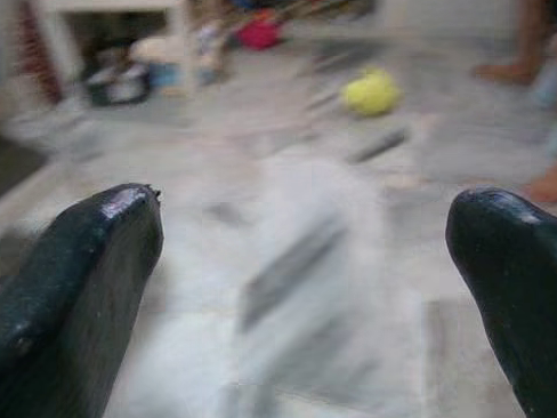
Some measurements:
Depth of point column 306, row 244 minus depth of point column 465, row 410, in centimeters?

by 25.3 centimeters

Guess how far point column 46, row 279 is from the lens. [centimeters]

Its depth is about 6.2 centimeters.

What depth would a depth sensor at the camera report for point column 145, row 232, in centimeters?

Approximately 9.2 centimeters.

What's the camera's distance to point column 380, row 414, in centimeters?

I'd say 80.8 centimeters.

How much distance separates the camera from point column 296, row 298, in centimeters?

I'd estimate 96.4 centimeters.

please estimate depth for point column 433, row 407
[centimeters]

Looks like 81.4 centimeters.

